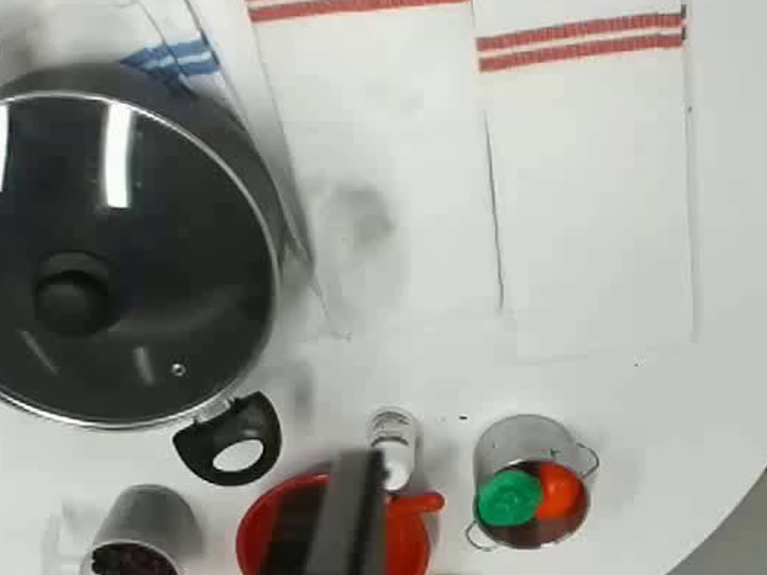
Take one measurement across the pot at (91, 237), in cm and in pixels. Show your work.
True size: about 24.9 cm
Opposite edges: (6, 402), (135, 71)
Apparent size = sqrt((135 - 6)^2 + (402 - 71)^2) = 355 px
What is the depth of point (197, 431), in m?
0.761
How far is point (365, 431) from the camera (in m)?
0.893
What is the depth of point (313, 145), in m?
0.766
